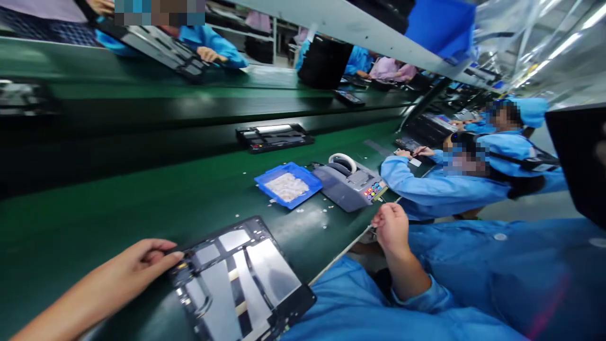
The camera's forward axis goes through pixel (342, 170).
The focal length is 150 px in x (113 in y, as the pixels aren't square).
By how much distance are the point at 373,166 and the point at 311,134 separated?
1.082ft

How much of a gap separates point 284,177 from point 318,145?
0.266m

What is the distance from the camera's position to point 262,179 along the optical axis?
0.400 metres

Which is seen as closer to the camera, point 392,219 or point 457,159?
point 392,219

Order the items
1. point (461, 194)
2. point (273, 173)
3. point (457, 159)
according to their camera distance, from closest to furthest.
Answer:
1. point (273, 173)
2. point (461, 194)
3. point (457, 159)

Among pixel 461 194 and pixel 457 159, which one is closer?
pixel 461 194

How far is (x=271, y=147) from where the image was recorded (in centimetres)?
51.8

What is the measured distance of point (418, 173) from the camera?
0.796 metres

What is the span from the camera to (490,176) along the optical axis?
0.542 metres

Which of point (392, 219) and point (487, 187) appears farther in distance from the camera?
point (487, 187)

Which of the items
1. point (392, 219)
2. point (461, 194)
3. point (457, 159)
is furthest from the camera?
point (457, 159)

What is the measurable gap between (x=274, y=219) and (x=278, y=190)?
101 millimetres

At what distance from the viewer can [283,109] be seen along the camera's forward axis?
1042mm

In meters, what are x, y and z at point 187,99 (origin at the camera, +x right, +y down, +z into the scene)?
(-0.706, -0.429, 0.684)

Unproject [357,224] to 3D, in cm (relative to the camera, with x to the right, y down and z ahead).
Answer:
(4.5, 21.2, 44.5)

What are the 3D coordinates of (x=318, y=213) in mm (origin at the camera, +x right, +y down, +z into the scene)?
(-68, 162, 429)

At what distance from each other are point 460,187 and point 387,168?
0.263 meters

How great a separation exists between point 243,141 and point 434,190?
70.4 cm

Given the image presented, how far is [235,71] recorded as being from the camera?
88.1cm

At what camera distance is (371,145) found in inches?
30.26

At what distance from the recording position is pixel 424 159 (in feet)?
2.814

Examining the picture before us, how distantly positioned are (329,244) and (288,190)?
222mm

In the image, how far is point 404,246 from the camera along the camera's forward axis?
30.9cm
